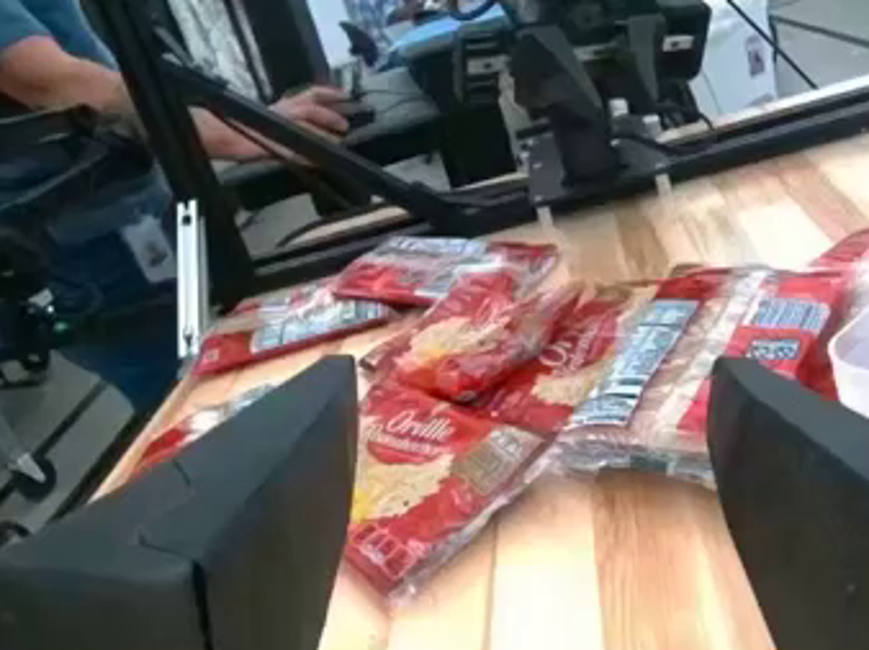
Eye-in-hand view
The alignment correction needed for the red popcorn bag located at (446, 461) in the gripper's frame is 1.8 cm left and 18.4 cm down.
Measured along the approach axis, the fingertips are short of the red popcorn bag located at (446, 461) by 25.1 cm.
